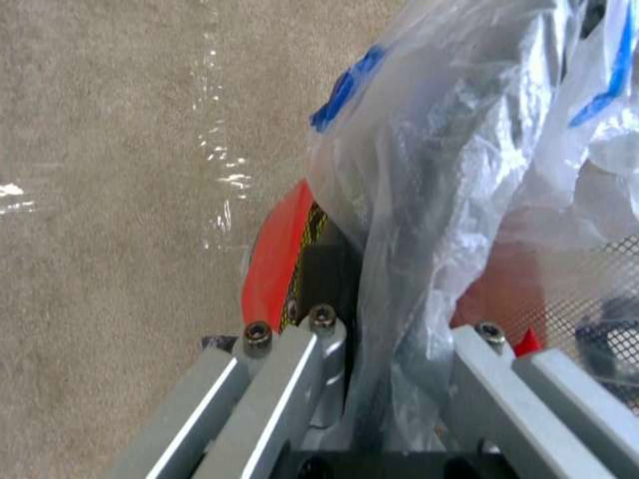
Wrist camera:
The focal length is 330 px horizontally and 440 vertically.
**Question:** Is the spot at (117, 441) nearer than 0.2 metres to the camera or not? True or false?
**Answer:** False

**Question:** Is the spot at (38, 384) nearer than 0.2 metres to the camera or not? True or false?
**Answer:** False

**Question:** Is the spot at (233, 322) nearer than 0.2 metres to the camera or not? True or false?
**Answer:** False

